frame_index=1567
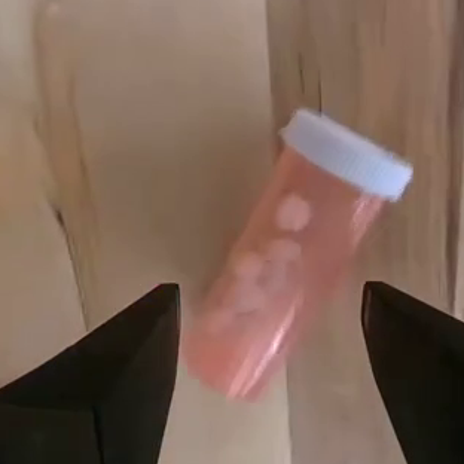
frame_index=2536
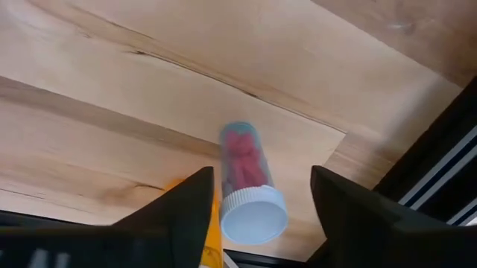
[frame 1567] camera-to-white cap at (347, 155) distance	4.0 inches.
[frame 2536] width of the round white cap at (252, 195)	1.1 inches.
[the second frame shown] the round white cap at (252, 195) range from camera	3.9 inches.
